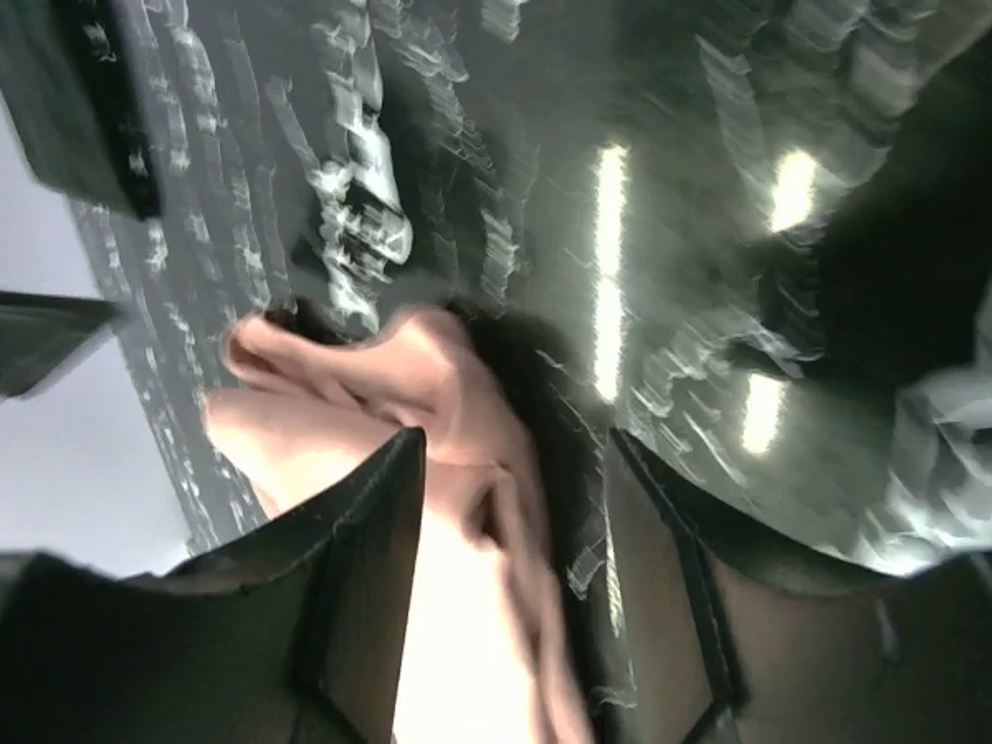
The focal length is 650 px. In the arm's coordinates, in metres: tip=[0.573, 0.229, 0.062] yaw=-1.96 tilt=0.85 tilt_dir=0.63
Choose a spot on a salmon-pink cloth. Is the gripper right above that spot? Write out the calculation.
Salmon-pink cloth: pixel (486, 673)
Where the gripper would land: (631, 369)
Error right in the image ~ -0.036 m
Error up in the image ~ -0.135 m
Image right, in the arm's axes = (cos(yaw), sin(yaw)) = (cos(-1.96), sin(-1.96)) = (-0.379, -0.925)
Image up, in the arm's axes = (-sin(yaw), cos(yaw)) = (0.925, -0.379)
Move = error right * image right + error up * image up = -0.036 * (-0.379, -0.925) + (-0.135) * (0.925, -0.379) = (-0.111, 0.084) m
Goal = tip + move = (0.573, 0.229) + (-0.111, 0.084) = (0.462, 0.313) m
Distance to move = sqrt((-0.111)**2 + 0.084**2) = 0.139 m
Lined up (within 0.02 m)? 0.139 >= 0.02, so no
